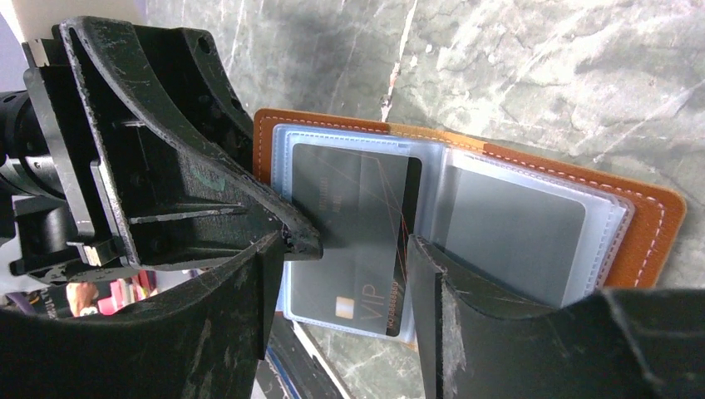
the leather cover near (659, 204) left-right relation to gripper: right
